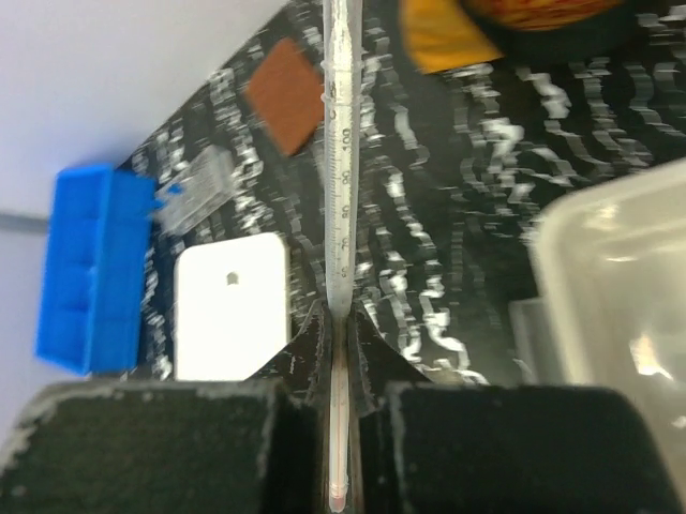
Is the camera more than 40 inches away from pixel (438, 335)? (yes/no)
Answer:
No
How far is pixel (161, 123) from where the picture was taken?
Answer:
It's 75 centimetres away.
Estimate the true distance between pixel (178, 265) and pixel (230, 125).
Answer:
It's about 24 centimetres.
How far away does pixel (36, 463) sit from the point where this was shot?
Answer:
Depth: 3 centimetres.
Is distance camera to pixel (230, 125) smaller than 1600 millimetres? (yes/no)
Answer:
Yes
